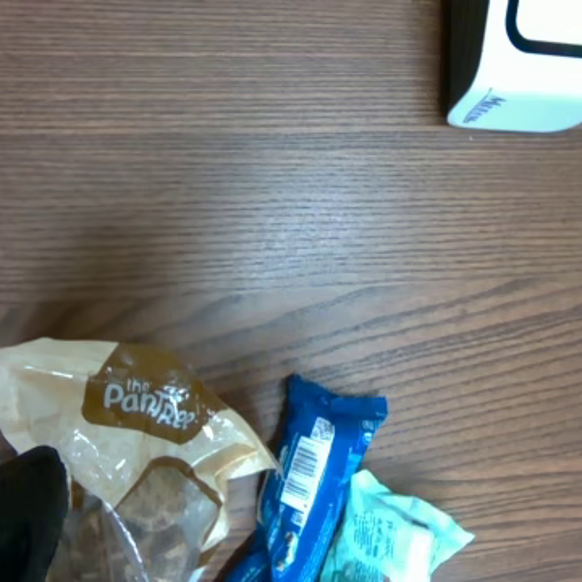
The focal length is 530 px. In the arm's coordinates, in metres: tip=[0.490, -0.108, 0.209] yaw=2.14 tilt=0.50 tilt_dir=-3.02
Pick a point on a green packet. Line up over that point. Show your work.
Green packet: at (400, 535)
Where the gripper would land: (250, 347)
Offset right in the image ≈ 0.078 m
Offset up in the image ≈ -0.099 m
Image right, in the arm's axes = (cos(yaw), sin(yaw)) = (cos(2.14), sin(2.14)) = (-0.539, 0.842)
Image up, in the arm's axes = (-sin(yaw), cos(yaw)) = (-0.842, -0.539)
Move = offset right × image right + offset up × image up = 0.078 × (-0.539, 0.842) + (-0.099) × (-0.842, -0.539) = (0.041, 0.119) m
New position = tip + move = (0.490, -0.108) + (0.041, 0.119) = (0.531, 0.011) m
Distance to move = √(0.041² + 0.119²) = 0.126 m
Lined up to begin with (within 0.02 m)? 0.126 ≥ 0.02, so no
